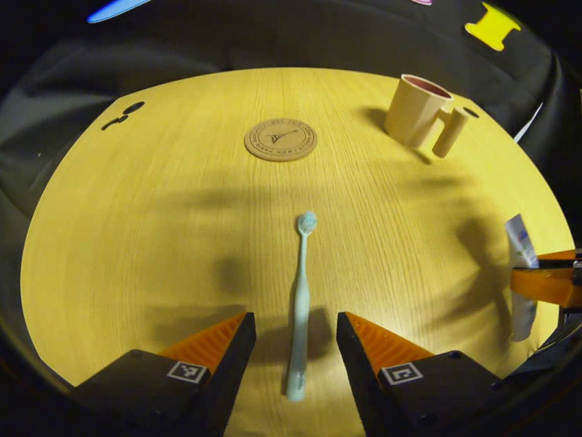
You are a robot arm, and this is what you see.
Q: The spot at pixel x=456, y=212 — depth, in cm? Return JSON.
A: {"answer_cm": 20}
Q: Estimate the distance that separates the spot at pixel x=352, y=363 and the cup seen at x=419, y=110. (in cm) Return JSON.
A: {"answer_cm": 30}
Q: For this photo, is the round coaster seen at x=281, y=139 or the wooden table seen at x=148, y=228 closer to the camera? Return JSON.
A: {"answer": "wooden table"}
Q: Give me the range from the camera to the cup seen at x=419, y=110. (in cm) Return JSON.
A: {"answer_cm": 21}
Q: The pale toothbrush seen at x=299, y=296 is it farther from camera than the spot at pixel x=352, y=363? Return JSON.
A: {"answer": true}
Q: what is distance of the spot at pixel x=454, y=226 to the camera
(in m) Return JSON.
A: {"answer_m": 0.19}
